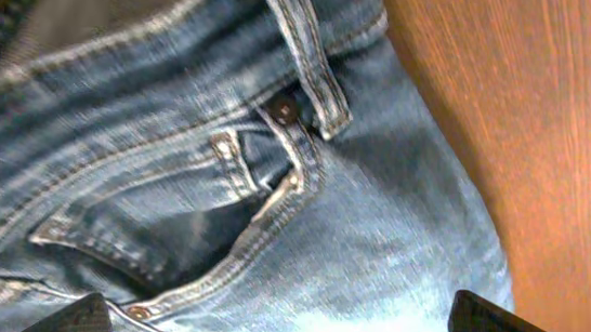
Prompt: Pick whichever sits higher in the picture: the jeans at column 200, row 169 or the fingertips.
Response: the jeans at column 200, row 169

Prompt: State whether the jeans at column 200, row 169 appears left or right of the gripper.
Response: left

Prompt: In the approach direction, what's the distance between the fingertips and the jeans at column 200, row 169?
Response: around 45 millimetres

